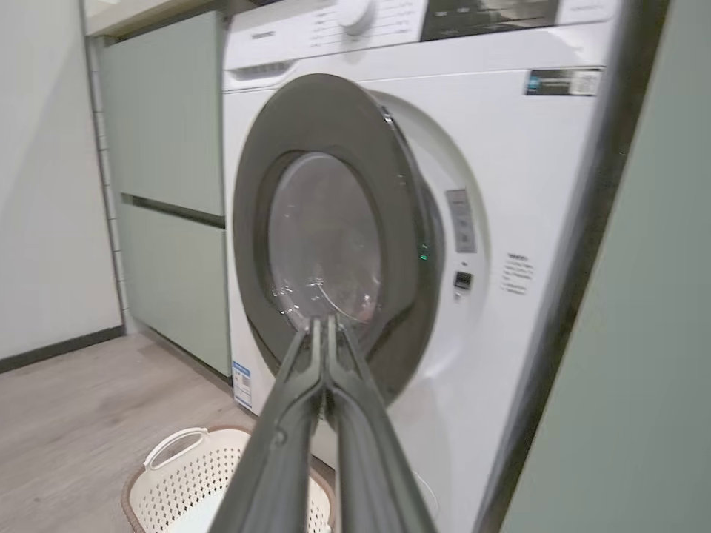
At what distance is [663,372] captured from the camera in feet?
1.293

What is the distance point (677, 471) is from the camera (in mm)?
405

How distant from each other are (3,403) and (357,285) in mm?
999

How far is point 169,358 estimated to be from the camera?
111.8 centimetres

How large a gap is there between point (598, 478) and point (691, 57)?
1.510ft

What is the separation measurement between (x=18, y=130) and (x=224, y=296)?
735mm

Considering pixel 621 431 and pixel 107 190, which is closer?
pixel 621 431

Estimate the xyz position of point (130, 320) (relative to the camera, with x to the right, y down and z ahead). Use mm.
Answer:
(-809, 195, 1234)

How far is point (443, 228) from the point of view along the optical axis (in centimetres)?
50.3

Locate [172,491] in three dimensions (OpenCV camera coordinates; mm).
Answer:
(-308, 384, 581)

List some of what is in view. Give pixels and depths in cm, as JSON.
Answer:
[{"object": "washing machine door", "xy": [323, 118], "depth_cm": 52.9}]

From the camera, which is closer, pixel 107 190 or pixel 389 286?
pixel 389 286

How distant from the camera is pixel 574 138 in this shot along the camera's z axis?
1.266 ft

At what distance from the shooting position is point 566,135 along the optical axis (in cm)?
38.9

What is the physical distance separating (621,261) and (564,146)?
133 millimetres

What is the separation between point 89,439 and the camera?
0.765 meters

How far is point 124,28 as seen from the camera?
826 millimetres

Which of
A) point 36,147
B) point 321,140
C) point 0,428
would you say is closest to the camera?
point 321,140
